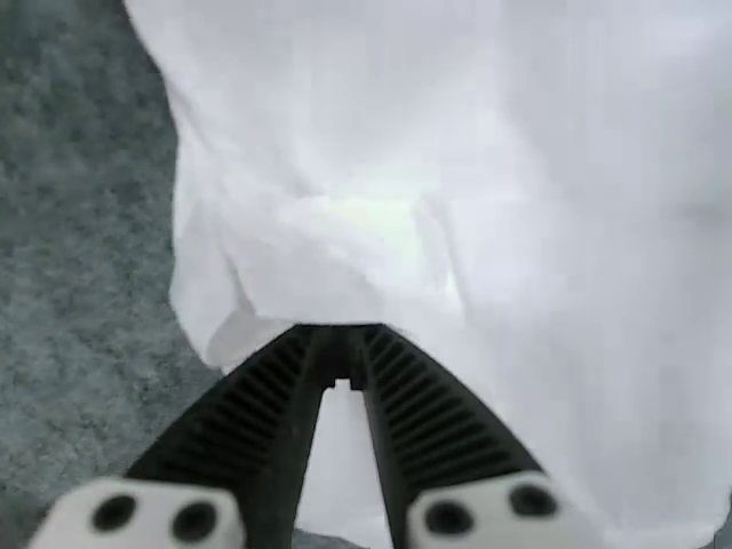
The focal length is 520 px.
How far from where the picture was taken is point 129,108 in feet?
0.421

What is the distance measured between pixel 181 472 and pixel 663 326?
5.14 inches

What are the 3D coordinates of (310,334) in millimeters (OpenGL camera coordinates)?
(-12, -16, -122)

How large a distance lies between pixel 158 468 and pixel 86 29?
0.099 m

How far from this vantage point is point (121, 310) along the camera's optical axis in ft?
0.522

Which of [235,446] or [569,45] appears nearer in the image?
[235,446]

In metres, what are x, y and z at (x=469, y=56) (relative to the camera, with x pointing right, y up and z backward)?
(0.025, 0.048, -0.118)

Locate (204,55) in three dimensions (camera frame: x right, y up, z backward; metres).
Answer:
(-0.036, 0.048, -0.119)

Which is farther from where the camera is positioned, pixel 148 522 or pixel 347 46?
pixel 347 46

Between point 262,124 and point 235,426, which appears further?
point 262,124

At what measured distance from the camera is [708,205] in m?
0.130

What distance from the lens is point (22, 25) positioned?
0.395ft

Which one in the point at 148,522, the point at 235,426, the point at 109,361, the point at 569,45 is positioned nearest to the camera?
the point at 148,522

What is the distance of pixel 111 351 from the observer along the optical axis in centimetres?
16.7

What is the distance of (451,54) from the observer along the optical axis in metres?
0.117

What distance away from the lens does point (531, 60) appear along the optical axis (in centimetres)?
11.7

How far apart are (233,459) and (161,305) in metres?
0.084

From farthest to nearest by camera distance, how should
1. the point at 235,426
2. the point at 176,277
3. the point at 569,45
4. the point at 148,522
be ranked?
the point at 176,277 → the point at 569,45 → the point at 235,426 → the point at 148,522

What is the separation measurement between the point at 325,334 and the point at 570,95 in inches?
3.13

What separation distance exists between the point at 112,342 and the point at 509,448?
0.428ft

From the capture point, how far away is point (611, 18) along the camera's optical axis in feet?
0.366

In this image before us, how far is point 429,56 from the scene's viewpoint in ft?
0.386

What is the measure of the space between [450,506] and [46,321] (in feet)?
0.470
